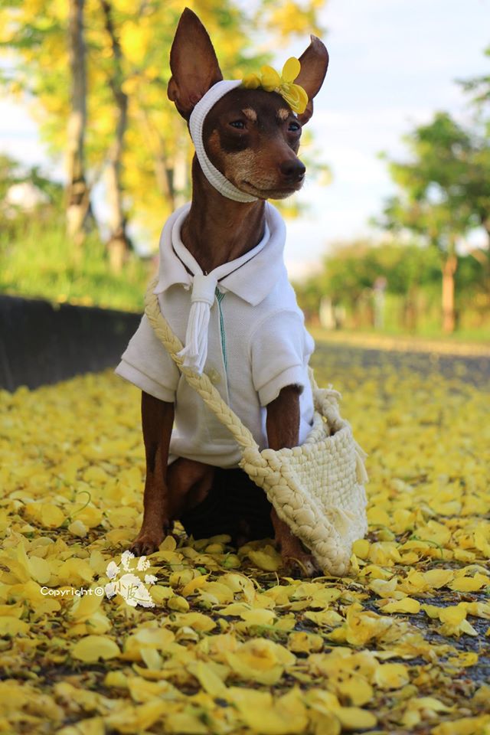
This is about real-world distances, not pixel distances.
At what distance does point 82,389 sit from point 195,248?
4.80m

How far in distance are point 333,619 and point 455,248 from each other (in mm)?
31319

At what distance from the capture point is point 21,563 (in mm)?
2146

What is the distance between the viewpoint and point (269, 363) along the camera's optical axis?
95.8 inches

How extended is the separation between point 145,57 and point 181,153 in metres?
6.18

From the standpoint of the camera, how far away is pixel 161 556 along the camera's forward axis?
251 cm

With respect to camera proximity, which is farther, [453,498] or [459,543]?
[453,498]

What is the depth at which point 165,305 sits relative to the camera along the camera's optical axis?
2.56 metres

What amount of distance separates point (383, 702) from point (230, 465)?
1155 millimetres

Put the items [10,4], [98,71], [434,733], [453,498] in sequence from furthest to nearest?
[98,71] → [10,4] → [453,498] → [434,733]

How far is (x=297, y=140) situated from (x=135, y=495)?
1.65 metres

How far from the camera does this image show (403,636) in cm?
197

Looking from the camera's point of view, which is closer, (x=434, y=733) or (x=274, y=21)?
(x=434, y=733)

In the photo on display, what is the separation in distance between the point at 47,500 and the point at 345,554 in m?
1.25

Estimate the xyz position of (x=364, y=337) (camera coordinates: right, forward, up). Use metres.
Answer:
(3.64, 25.47, 0.92)

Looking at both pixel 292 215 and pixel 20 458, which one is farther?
pixel 292 215

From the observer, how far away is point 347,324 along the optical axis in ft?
176

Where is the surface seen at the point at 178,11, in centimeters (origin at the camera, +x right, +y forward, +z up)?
(-114, 1449, 614)

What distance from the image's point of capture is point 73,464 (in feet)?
12.6

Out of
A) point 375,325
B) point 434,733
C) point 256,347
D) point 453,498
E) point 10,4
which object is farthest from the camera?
point 375,325

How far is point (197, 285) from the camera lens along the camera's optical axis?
8.05ft

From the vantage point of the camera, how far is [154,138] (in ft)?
68.5

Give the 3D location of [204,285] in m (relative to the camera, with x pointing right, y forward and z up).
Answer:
(-0.12, 2.44, 0.24)
